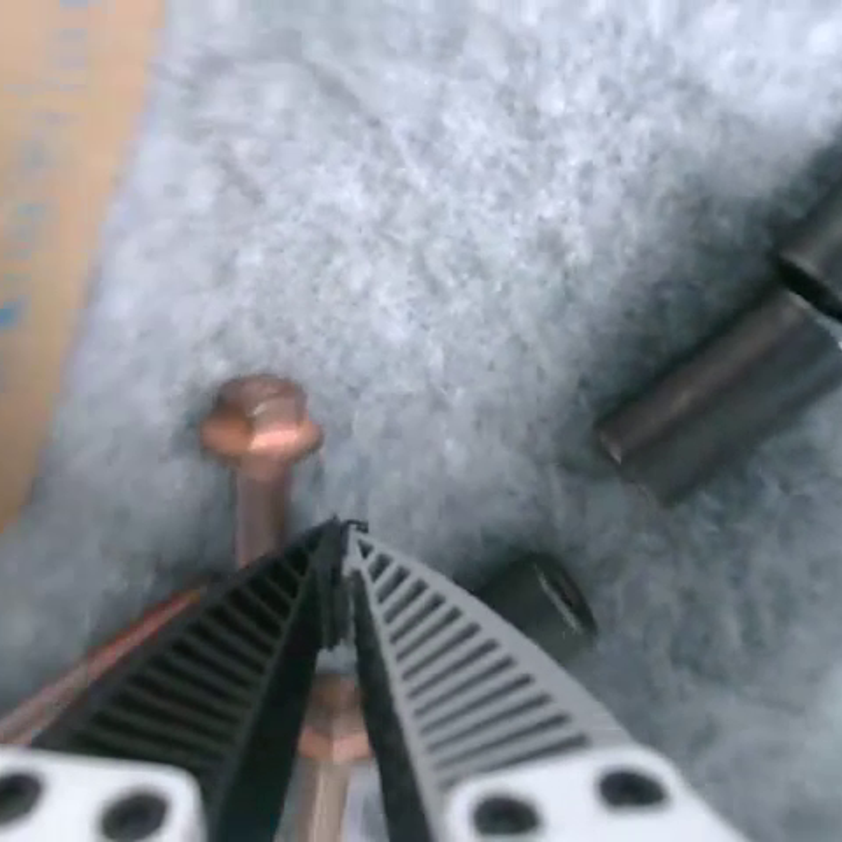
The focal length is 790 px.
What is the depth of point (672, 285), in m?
0.12
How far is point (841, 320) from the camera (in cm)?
11.5
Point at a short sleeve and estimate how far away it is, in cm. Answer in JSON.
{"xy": [544, 602], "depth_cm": 12.7}
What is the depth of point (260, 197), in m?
0.12
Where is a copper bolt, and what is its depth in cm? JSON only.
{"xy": [262, 430], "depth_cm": 12.3}
